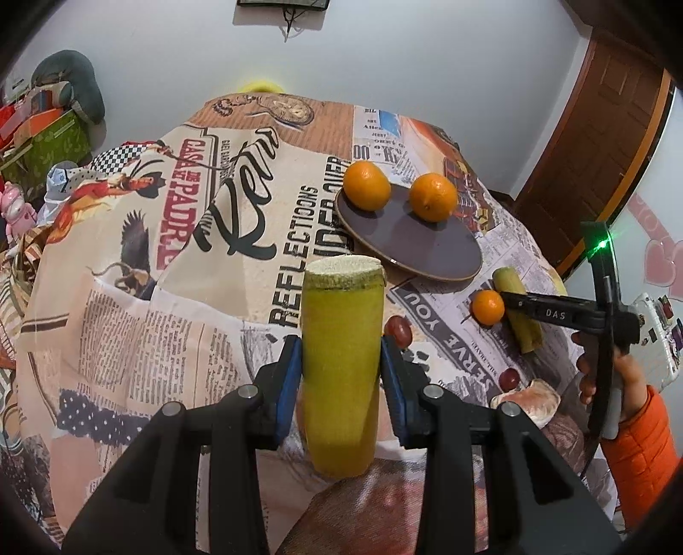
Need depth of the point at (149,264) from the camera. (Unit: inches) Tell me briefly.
The range from the camera to the point at (149,264) is 7.9 in.
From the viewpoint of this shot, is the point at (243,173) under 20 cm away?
No
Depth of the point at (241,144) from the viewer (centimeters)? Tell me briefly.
In camera coordinates, the point at (241,144) has a depth of 34.7 cm.
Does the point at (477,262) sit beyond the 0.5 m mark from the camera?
No
